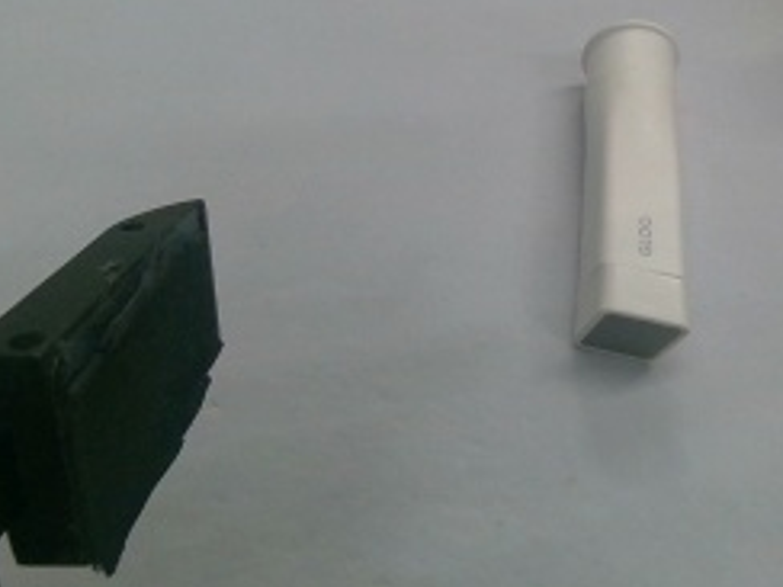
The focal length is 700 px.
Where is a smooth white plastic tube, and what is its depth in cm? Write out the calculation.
Position in the image: (633, 296)
Opposite edges: (585, 190), (678, 190)
Apparent span = 678 − 585 = 93 px
True span ≈ 2.1 cm
Depth = focal length × true span ÷ apparent span = 700 × 2.1 ÷ 93 = 15.8 cm
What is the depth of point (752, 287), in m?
0.18
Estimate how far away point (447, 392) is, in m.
0.15
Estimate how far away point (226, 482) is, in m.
0.13
